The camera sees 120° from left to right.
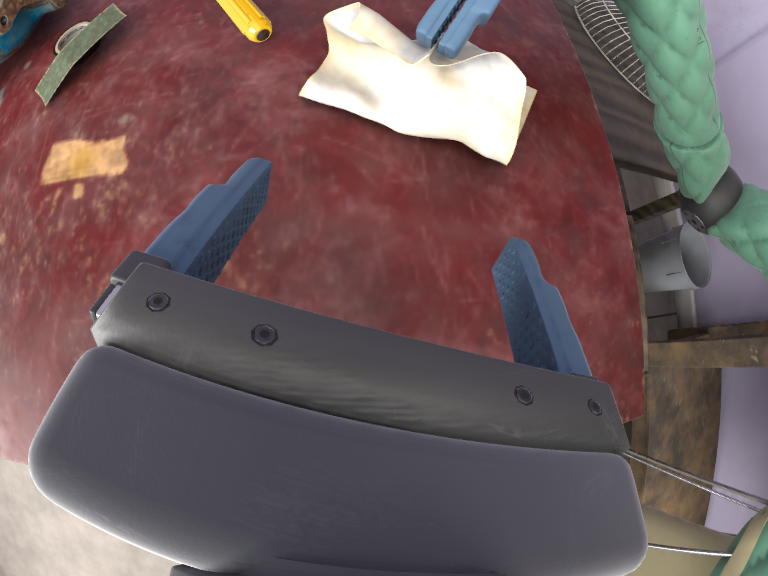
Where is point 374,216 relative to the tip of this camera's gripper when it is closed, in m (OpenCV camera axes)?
(-0.008, -0.014, 0.070)

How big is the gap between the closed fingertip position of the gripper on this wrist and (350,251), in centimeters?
6.8

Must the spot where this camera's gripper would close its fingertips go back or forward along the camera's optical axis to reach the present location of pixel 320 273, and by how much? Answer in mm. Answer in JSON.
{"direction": "forward", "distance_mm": 59}

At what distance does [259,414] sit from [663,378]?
123.1 centimetres

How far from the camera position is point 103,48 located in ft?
0.646

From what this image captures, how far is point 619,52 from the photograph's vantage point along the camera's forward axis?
605 mm

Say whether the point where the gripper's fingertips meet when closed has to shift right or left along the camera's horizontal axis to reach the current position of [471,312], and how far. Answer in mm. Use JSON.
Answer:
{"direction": "right", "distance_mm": 52}

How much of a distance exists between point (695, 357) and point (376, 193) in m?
0.965

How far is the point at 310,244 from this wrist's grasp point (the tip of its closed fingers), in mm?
76

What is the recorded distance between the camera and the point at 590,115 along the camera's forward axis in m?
0.274

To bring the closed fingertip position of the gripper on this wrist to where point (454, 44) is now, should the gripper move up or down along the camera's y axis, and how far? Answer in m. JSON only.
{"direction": "up", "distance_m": 0.093}

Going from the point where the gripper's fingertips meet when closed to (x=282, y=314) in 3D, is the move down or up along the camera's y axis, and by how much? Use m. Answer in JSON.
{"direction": "down", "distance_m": 0.034}

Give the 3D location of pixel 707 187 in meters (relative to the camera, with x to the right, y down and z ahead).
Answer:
(0.427, -0.133, 0.337)

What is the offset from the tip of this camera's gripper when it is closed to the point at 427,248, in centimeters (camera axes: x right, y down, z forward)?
(2.4, 0.5, 7.4)

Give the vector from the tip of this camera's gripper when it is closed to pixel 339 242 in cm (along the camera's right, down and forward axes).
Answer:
(-2.9, 0.3, 6.4)

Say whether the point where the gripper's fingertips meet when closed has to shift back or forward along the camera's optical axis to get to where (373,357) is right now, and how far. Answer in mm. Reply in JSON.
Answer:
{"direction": "back", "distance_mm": 86}

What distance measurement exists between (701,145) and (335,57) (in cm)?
41.5

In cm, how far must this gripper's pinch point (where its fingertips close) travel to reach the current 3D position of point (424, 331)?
8.9

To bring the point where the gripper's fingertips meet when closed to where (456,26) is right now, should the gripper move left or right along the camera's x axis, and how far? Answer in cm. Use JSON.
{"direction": "right", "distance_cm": 3.4}

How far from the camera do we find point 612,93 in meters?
0.566
